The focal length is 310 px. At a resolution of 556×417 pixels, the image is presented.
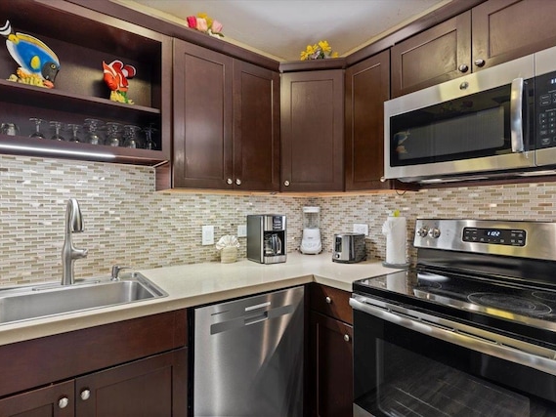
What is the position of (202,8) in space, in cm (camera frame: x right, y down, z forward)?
(-45, -119, 182)

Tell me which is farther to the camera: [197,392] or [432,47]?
[432,47]

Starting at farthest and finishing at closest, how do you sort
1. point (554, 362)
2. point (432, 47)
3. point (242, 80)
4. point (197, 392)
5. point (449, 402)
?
point (242, 80)
point (432, 47)
point (197, 392)
point (449, 402)
point (554, 362)

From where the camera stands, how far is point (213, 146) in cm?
169

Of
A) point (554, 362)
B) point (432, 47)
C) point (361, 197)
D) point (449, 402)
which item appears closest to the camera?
point (554, 362)

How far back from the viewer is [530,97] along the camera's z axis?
117cm

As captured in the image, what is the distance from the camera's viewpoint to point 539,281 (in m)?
1.32

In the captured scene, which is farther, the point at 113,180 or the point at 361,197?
the point at 361,197

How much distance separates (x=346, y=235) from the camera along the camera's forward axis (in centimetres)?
194

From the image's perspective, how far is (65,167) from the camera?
4.96 ft

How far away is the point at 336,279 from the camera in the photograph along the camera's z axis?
1.53 meters

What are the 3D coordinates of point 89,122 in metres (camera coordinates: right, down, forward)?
(-0.90, -0.41, 1.46)

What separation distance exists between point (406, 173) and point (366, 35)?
120 centimetres

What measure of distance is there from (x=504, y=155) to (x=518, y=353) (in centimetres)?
72

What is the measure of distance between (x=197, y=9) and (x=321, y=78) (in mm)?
848

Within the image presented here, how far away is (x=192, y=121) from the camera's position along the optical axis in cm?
163

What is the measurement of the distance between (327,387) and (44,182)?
1741 mm

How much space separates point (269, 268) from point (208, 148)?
76 cm

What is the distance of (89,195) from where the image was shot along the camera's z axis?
1574 millimetres

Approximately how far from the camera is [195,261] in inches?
76.8

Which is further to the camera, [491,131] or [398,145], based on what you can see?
[398,145]

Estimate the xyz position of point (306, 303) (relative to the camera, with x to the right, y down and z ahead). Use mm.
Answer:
(151, 510, 1668)

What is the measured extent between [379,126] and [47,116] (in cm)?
171
